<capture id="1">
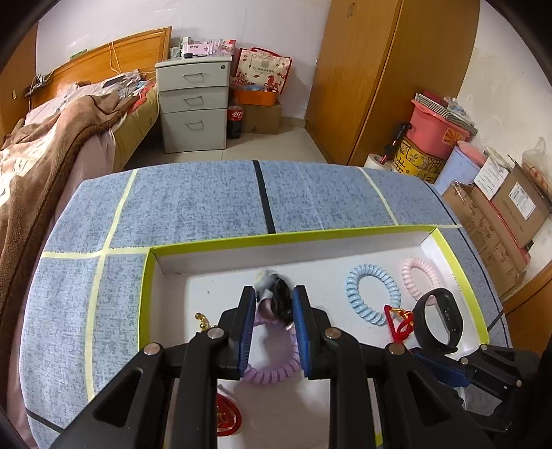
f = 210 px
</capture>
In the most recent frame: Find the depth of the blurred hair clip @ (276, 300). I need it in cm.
12.9 centimeters
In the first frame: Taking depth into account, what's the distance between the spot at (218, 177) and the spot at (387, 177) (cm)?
25.0 centimeters
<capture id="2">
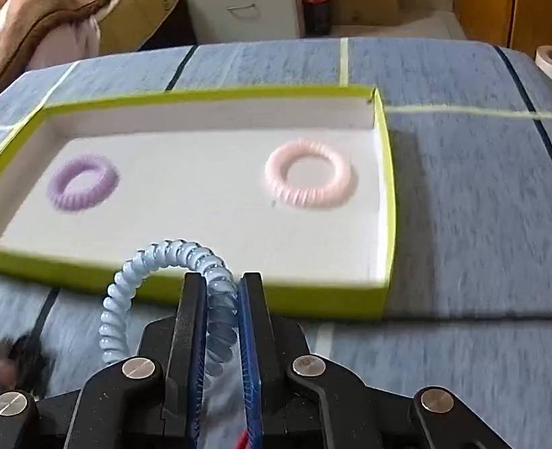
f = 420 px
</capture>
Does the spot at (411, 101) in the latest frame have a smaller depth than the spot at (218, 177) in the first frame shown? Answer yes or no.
No
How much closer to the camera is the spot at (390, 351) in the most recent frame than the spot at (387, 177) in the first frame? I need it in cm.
10.9 centimeters
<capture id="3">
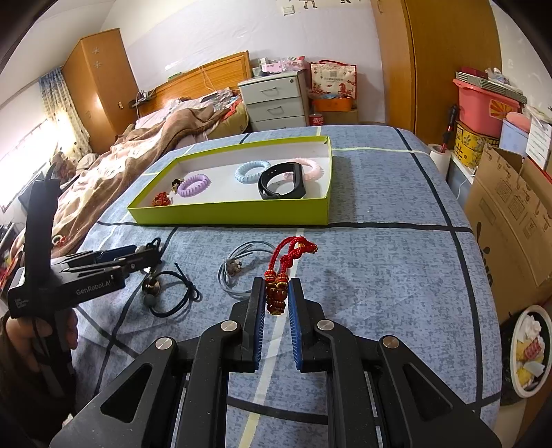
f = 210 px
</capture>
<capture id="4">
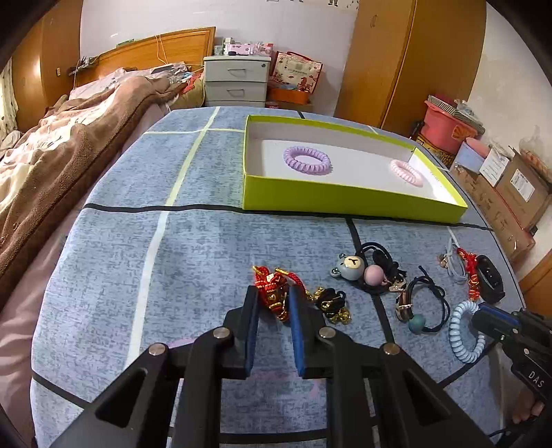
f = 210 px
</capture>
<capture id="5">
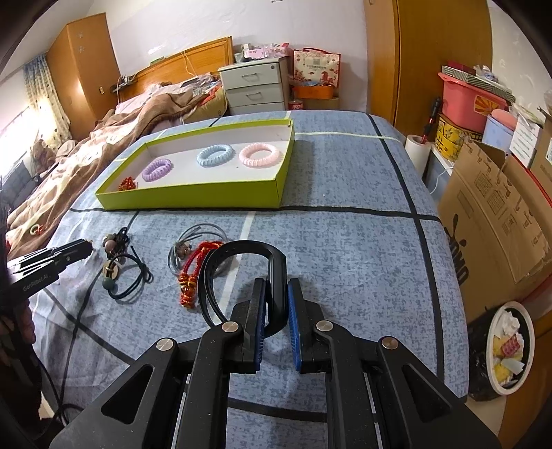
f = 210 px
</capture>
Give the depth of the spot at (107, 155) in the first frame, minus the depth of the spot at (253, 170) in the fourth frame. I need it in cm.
28.7 centimeters
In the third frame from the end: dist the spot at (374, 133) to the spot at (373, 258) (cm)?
27.5 centimeters
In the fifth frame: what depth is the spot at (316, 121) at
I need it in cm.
32.8 centimeters
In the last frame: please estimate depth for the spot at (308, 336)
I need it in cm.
7.1 centimeters
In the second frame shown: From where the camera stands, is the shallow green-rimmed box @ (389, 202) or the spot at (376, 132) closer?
The shallow green-rimmed box @ (389, 202)
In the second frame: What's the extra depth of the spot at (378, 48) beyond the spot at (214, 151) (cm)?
6.8 centimeters
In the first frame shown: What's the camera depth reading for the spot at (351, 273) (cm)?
16.7 centimeters
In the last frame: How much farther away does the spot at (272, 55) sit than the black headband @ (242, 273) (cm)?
96.5 centimeters
